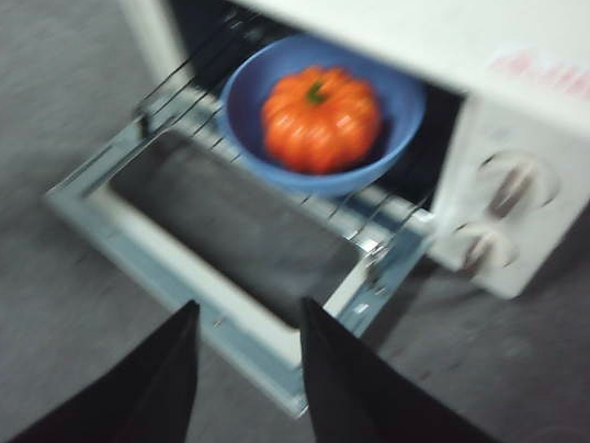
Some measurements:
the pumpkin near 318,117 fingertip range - 22.6 cm
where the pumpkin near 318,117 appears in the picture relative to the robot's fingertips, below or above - above
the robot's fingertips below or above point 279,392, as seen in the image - above
